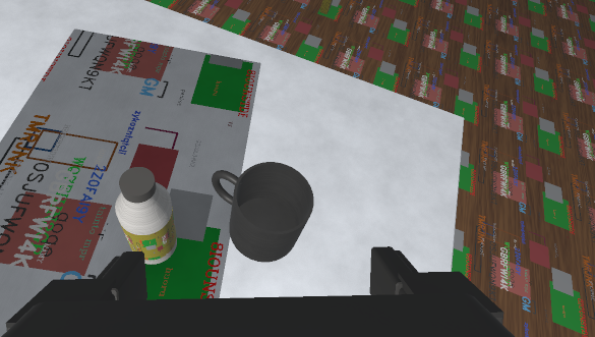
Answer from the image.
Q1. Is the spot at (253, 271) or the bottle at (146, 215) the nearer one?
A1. bottle at (146, 215)

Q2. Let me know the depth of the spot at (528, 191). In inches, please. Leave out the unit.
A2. 57

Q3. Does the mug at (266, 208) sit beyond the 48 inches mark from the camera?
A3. no

